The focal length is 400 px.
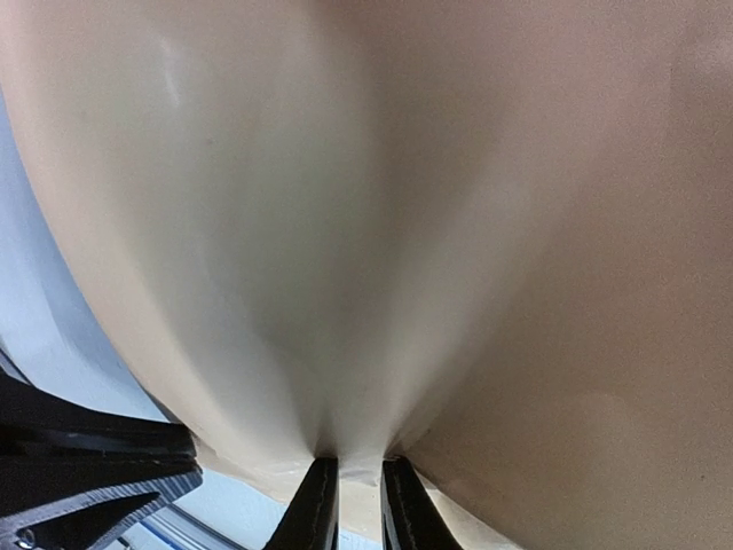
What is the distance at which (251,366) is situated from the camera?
0.10 m

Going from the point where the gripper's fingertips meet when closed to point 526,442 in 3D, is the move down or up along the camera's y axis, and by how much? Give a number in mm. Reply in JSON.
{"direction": "up", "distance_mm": 19}

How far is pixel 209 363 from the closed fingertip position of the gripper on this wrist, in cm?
5.3

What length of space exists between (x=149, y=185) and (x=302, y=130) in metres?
0.05

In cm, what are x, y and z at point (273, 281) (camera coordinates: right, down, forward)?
(-1.7, 0.1, 7.9)

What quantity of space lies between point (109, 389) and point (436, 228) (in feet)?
0.59

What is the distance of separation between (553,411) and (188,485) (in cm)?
10.6

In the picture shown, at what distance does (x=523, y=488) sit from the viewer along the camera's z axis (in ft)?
0.23

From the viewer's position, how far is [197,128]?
0.07 metres

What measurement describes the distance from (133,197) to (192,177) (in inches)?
0.99

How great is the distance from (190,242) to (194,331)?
2.8 centimetres

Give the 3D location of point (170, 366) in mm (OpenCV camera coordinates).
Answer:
(-62, 30, 117)

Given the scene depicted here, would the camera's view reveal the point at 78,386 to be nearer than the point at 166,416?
No

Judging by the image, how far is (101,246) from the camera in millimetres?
105

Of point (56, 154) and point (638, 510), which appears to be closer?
point (638, 510)

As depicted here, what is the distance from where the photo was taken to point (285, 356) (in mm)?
88

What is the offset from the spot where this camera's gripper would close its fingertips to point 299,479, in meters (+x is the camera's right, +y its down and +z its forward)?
(-0.021, 0.014, 0.021)

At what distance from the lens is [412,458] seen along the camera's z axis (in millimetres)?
85

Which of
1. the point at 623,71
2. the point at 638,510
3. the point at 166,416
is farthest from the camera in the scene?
the point at 166,416

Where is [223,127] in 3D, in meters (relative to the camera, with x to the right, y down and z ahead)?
(-0.025, -0.028, 0.068)

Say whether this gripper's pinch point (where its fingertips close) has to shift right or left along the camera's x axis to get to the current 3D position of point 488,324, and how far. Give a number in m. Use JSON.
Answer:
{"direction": "right", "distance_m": 0.018}

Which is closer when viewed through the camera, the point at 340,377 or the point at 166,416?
the point at 340,377

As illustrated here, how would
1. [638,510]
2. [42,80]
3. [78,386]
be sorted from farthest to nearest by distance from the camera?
1. [78,386]
2. [42,80]
3. [638,510]

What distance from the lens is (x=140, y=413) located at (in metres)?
0.16

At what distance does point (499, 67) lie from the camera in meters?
0.04

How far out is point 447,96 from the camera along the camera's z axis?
4.9cm
